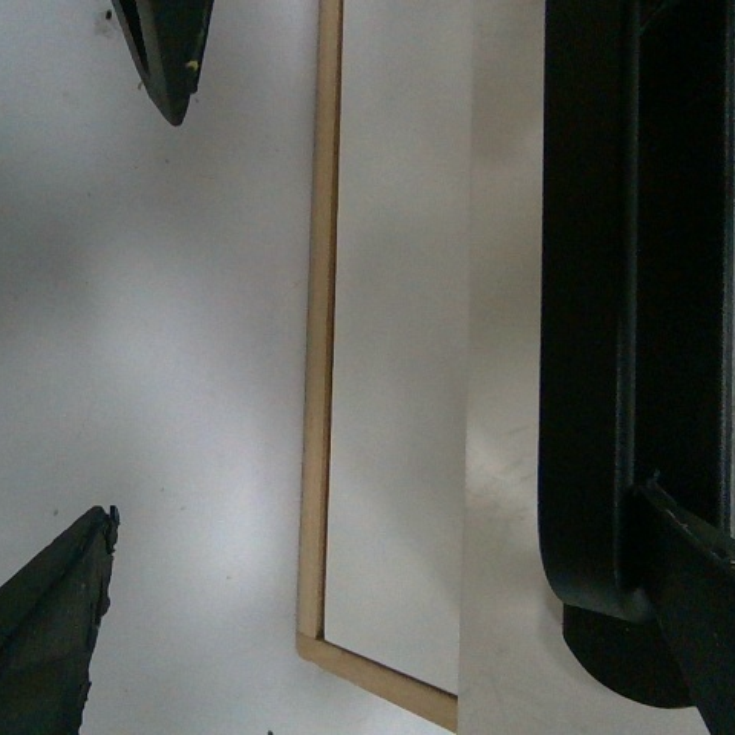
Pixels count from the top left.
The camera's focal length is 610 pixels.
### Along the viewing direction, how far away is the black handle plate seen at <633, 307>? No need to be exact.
About 9 cm

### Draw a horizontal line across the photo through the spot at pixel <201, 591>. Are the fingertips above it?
Yes

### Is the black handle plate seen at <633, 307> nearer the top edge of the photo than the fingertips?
Yes

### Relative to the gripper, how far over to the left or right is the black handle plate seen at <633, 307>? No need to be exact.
4 cm to the right

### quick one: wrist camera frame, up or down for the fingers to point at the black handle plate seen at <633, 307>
Up

